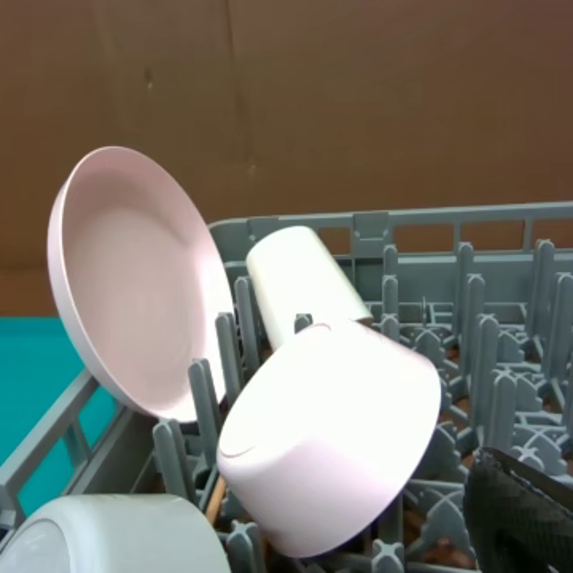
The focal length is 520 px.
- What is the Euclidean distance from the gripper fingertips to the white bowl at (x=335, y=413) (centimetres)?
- 12.4 cm
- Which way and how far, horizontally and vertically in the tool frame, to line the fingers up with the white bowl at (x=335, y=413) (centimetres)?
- 4.8 cm right, then 6.2 cm down
